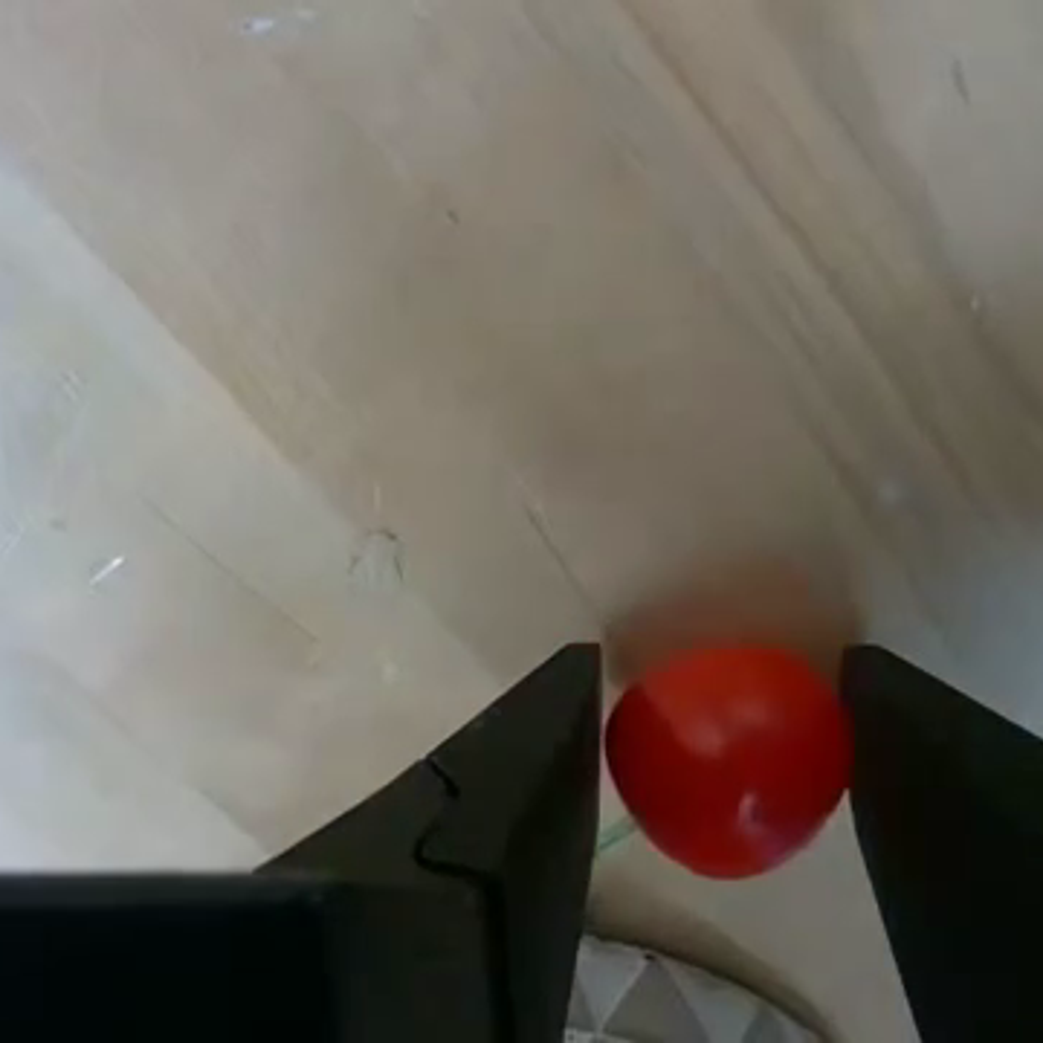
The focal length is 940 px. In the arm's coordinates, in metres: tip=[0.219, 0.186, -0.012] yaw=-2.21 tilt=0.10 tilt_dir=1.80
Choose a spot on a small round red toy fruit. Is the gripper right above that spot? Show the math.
Small round red toy fruit: pixel (725, 725)
Spot straight below the gripper: (740, 694)
Offset right in the picture: about -0.002 m
Offset up in the picture: about 0.006 m, after correcting for the viewing angle (in raw pixels, the point is below the landing spot)
Picture right, in the arm's axes = (cos(yaw), sin(yaw)) = (cos(-2.21), sin(-2.21)) = (-0.597, -0.803)
Picture up, in the arm's axes = (-sin(yaw), cos(yaw)) = (0.803, -0.597)
Move = offset right * picture right + offset up * picture up = -0.002 * (-0.597, -0.803) + 0.006 * (0.803, -0.597) = (0.006, -0.002) m
Target = tip + move = (0.219, 0.186) + (0.006, -0.002) = (0.225, 0.184) m
Length of the move = sqrt(0.006^2 + (-0.002)^2) = 0.006 m
Lined up (within 0.02 m)? 0.006 < 0.02, so yes
